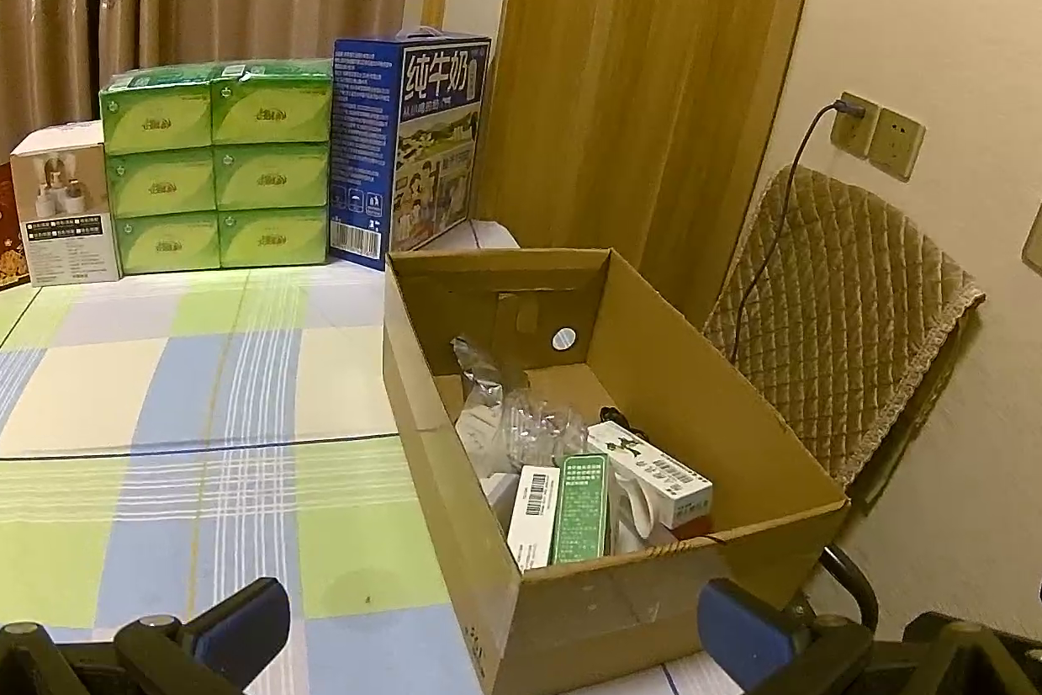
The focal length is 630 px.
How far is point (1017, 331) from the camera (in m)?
0.567
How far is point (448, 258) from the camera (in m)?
0.515
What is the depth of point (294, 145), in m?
0.625
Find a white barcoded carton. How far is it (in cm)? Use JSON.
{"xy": [535, 511], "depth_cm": 37.4}
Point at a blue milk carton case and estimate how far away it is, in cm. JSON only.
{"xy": [407, 150], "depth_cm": 67.4}
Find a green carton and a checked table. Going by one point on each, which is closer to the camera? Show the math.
Green carton: at (581, 507), depth ≈ 37.2 cm
Checked table: at (87, 486), depth ≈ 42.8 cm
Comparison: 37.2 < 42.8
Closer: green carton
